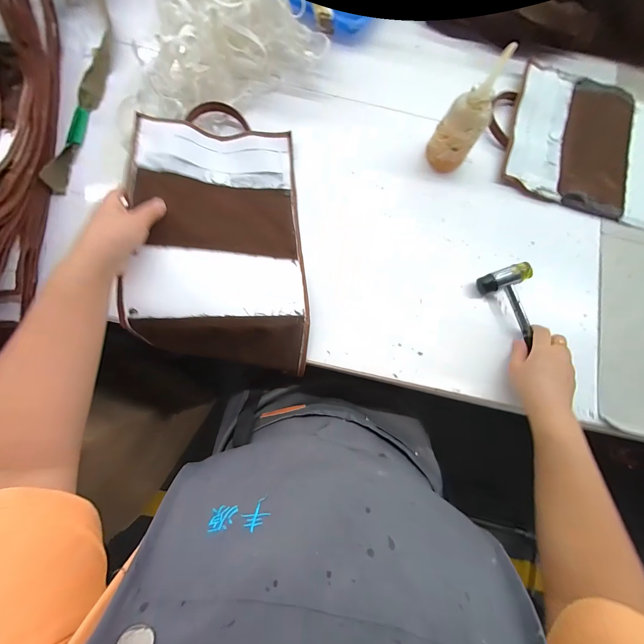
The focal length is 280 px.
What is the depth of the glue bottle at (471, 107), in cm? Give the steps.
Endpoints: (517, 43), (431, 168)
True size ≈ 21.3 cm
Apparent size = sqrt((517 - 431)^2 + (168 - 43)^2) = 152 px
Depth = focal length * true size / apparent size = 280 * 21.3 / 152 = 39.2 cm
